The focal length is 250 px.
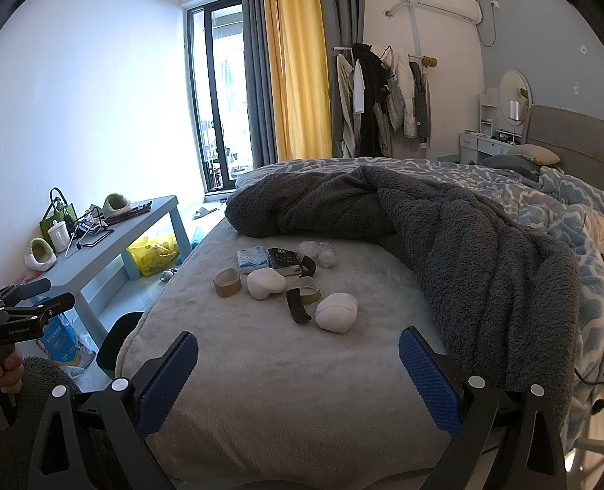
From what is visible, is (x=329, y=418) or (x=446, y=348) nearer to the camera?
(x=329, y=418)

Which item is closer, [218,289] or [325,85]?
[218,289]

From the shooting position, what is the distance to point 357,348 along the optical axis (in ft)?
0.94

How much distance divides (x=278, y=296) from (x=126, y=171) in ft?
5.02

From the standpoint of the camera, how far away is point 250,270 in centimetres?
44.2

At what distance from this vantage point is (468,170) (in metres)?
1.08

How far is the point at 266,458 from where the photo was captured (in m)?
0.18

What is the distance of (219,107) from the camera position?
85.53 inches

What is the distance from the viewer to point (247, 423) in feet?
0.66

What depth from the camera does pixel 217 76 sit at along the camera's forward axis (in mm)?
2020

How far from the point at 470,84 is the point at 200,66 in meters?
2.71

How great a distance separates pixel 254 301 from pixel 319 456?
245 mm

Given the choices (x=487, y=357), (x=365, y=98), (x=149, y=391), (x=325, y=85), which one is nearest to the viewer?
(x=149, y=391)

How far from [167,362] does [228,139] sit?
8.672ft

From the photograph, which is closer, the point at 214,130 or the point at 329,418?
the point at 329,418

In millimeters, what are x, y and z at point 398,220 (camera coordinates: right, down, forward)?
(177, -46, 436)

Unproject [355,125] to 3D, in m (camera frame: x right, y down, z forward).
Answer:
(0.408, -0.918, 1.746)

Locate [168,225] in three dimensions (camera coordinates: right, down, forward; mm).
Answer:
(-896, -144, 1525)

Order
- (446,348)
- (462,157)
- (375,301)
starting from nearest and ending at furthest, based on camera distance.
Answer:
(446,348)
(375,301)
(462,157)

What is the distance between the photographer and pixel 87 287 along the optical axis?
93.5 cm

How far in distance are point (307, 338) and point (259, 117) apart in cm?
204.8

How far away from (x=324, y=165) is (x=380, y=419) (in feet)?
3.52

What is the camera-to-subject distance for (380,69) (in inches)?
59.87
